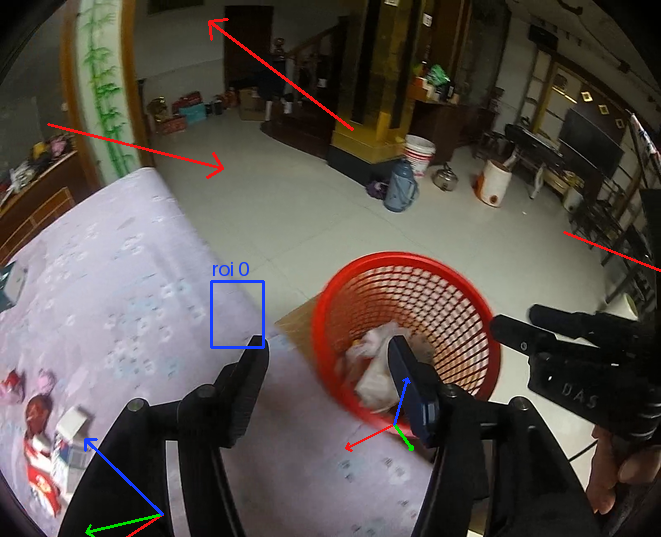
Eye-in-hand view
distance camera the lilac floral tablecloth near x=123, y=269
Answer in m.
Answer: Approx. 0.28 m.
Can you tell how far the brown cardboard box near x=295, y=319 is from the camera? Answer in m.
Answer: Approx. 0.40 m.
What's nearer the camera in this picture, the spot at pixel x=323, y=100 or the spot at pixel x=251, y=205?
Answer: The spot at pixel x=251, y=205.
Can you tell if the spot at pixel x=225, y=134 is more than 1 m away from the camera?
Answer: Yes.
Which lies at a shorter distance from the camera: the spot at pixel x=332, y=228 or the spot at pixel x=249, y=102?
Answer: The spot at pixel x=332, y=228.
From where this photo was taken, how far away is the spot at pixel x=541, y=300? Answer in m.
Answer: Approx. 1.31 m.
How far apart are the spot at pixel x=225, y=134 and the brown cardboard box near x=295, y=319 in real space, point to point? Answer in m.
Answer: Approx. 3.09 m.
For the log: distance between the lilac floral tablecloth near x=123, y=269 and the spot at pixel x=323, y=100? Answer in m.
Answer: Approx. 2.97 m.
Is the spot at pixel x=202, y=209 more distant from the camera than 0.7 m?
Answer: Yes.
